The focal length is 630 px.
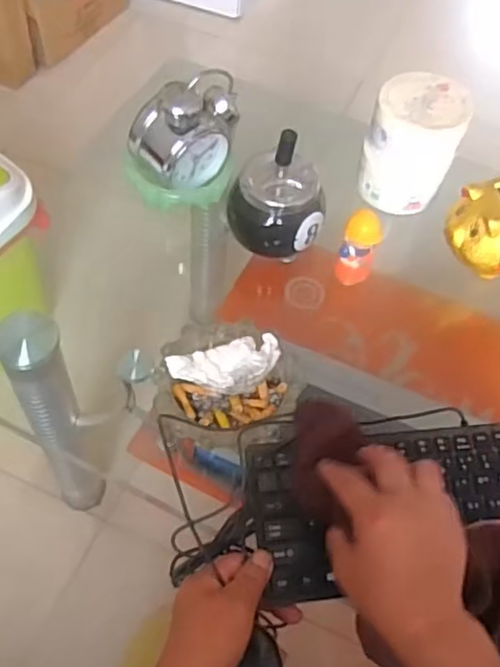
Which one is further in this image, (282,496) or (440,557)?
(282,496)

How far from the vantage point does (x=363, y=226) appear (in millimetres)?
638

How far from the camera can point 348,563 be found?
0.417 meters

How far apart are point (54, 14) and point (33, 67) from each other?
13.5 cm

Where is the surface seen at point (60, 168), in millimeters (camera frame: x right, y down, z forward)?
(-539, -465, 1824)

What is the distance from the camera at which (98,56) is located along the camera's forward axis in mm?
1833

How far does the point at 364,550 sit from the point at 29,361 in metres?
0.381

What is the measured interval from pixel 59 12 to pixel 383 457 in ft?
5.266

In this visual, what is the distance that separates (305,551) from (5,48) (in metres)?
1.563

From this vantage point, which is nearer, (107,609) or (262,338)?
(262,338)

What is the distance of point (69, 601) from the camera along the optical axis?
893 mm

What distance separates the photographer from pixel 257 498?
0.500 m

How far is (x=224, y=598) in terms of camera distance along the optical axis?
1.403 ft

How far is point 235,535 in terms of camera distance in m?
0.493

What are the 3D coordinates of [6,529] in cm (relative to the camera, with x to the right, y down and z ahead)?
(-38.1, 30.6, 95.7)

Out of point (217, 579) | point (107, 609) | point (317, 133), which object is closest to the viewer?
point (217, 579)

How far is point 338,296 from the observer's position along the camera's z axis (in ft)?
2.911

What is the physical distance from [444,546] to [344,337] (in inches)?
18.88

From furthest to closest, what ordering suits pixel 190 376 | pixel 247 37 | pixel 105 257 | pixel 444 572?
1. pixel 247 37
2. pixel 105 257
3. pixel 190 376
4. pixel 444 572

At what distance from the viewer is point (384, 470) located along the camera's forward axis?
0.452 m

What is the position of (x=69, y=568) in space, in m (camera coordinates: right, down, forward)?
(-0.271, 0.353, 0.918)

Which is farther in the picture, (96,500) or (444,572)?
(96,500)

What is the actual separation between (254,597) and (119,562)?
1.799 feet
